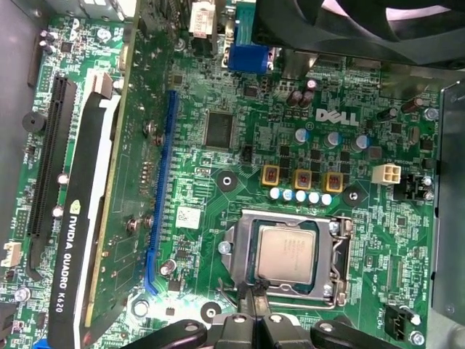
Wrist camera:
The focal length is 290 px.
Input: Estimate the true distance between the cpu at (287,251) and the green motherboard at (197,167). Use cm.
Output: The Euclidean distance from the cpu at (287,251) to the green motherboard at (197,167) measures 7.0 cm.
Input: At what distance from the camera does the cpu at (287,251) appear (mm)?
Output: From where the picture was taken, the cpu at (287,251) is about 160 mm away.
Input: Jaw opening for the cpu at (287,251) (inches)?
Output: The span of the cpu at (287,251) from edge to edge is 1.2 in.
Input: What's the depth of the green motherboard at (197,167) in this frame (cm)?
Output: The green motherboard at (197,167) is at a depth of 16.8 cm.
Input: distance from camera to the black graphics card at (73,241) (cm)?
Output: The z-distance from the camera to the black graphics card at (73,241) is 9.4 cm.
